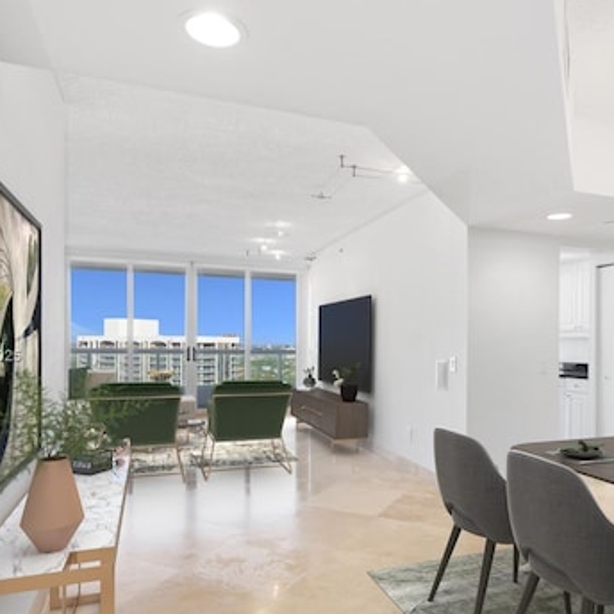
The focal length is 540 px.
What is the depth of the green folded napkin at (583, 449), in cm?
265.4
